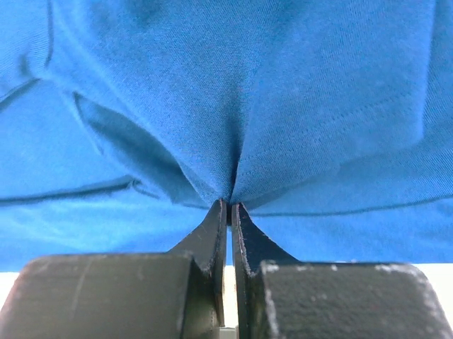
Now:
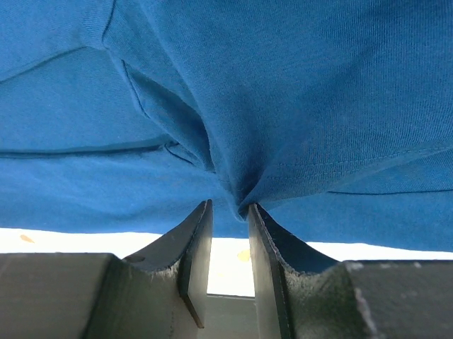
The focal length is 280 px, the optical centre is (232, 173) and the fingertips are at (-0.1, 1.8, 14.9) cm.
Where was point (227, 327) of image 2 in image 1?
out of view
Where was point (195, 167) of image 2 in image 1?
[163, 201]
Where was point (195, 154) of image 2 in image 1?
[159, 191]
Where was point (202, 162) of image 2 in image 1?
[167, 198]
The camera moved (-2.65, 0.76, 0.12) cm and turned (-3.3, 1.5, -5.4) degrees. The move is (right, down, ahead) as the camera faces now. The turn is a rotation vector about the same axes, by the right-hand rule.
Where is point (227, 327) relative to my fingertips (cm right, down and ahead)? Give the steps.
Match in image 1: out of view, so can't triangulate
Estimated depth ≈ 31.6 cm
Right of the camera ≈ -0.5 cm
Down from the camera ≈ 17.6 cm
Offset = (right, down, depth) − fingertips = (-0.5, 17.6, 31.6) − (-0.1, 1.8, 14.9) = (-0.4, 15.8, 16.7) cm
Between the fingers? no
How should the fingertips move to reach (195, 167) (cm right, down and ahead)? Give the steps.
Match in image 1: (163, 201)
Lens distortion: small
Corrected for the turn = (163, 201) rotated by (3.3, -1.5, 5.4) degrees = (154, 178)
Parallax in x = 154 − 195 = -41 px
Pixels from centre = 154 − 232 = -78 px
Depth = (focal length × move right − pixels from centre × move ahead) / parallax = (280 × (-2.65) − (-78) × 0.12) / (-41) = (-742 − (-9.36)) / (-41) = -732.64 / (-41) = 17.9 cm
Right of the camera = (x − centre x) × depth / focal length = (195 − 232) × 17.9 / 280 = -2.4 cm
Down from the camera = (y − centre y) × depth / focal length = (167 − 173) × 17.9 / 280 = -0.4 cm
Offset = (right, down, depth) − fingertips = (-2.4, -0.4, 17.9) − (-0.1, 1.8, 14.9) = (-2.3, -2.2, 3.0) cm
Between the fingers? no
